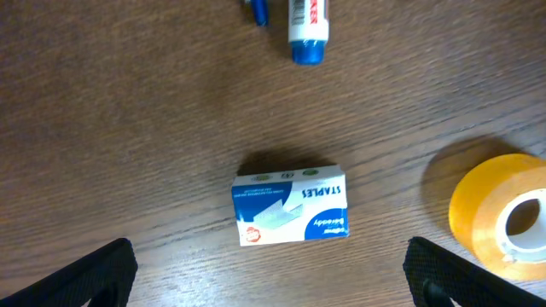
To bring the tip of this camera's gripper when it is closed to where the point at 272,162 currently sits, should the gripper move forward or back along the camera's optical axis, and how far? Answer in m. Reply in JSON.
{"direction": "forward", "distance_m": 0.044}

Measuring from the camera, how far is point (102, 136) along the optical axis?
14.0 cm

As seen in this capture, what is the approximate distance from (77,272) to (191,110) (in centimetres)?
8.3

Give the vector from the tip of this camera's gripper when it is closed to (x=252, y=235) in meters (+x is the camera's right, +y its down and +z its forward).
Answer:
(-0.009, 0.005, 0.037)

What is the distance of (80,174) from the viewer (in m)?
0.146

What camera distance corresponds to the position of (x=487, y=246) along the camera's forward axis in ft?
0.403

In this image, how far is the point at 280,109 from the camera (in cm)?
13.2

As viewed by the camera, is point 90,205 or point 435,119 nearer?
point 435,119

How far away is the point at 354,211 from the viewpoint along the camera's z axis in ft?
0.472

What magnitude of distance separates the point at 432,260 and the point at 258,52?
0.104m

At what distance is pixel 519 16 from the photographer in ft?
0.380

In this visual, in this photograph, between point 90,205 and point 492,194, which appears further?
point 90,205

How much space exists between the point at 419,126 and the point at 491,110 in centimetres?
3.3

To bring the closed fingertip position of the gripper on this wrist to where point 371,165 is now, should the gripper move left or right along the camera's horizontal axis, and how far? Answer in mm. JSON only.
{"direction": "right", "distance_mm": 49}

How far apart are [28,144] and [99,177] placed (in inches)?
1.57

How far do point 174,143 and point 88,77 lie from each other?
0.051 m

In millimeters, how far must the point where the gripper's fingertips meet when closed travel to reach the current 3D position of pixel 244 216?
36

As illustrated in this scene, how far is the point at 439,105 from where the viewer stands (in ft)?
0.418

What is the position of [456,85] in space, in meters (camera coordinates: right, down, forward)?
(0.083, -0.031, 0.125)

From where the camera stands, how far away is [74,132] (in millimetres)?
140

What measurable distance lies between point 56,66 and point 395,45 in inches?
6.24

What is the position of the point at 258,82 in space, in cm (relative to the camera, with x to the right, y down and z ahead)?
(-0.7, -3.3, 12.9)

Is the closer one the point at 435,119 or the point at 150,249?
the point at 435,119

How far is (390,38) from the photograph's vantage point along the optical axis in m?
0.121

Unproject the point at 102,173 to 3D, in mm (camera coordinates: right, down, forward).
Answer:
(-91, 10, 146)
